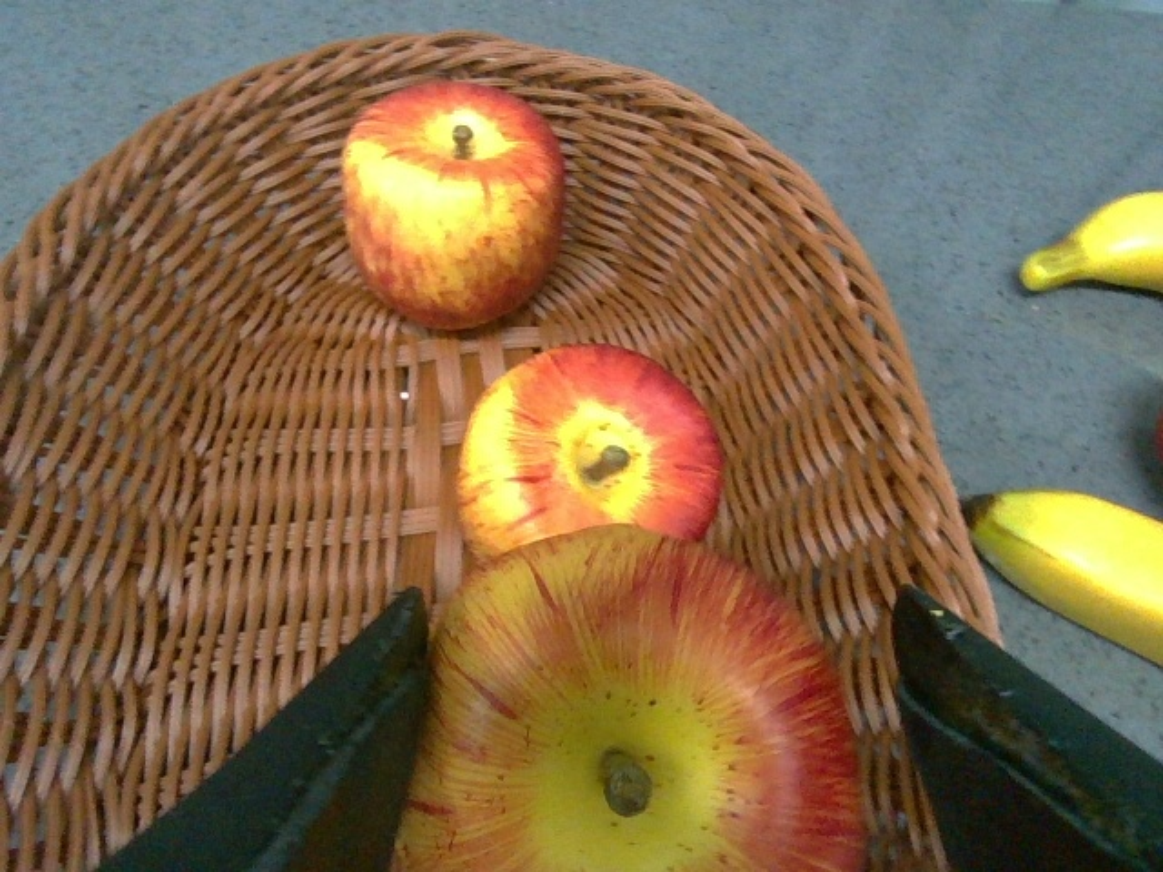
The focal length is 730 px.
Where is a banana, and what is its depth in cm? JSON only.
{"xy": [1080, 553], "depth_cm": 21.1}
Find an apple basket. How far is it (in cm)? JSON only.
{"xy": [231, 435], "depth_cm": 22.8}
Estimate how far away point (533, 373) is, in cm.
17.6
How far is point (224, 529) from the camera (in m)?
0.210
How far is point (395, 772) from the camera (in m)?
0.087
